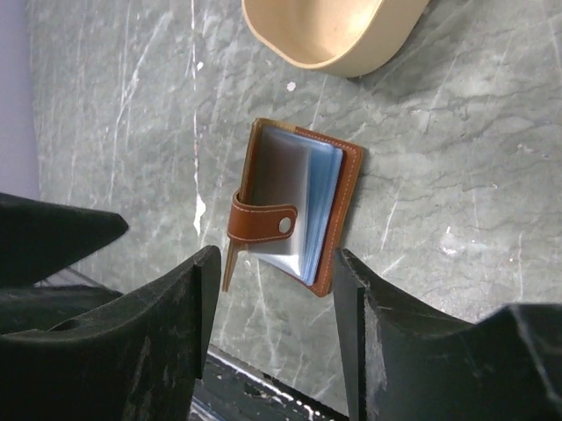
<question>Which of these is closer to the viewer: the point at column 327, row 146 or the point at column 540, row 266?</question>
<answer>the point at column 540, row 266</answer>
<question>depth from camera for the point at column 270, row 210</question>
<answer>23.1 centimeters</answer>
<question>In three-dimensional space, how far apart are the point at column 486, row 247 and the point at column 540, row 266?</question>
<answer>2.4 centimeters</answer>
